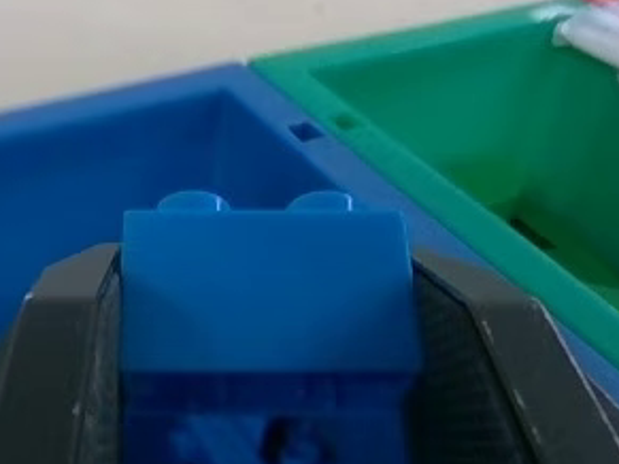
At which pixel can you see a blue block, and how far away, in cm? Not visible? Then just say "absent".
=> (264, 290), 9 cm
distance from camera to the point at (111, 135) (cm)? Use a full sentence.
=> The picture puts the point at (111, 135) at a depth of 17 cm.
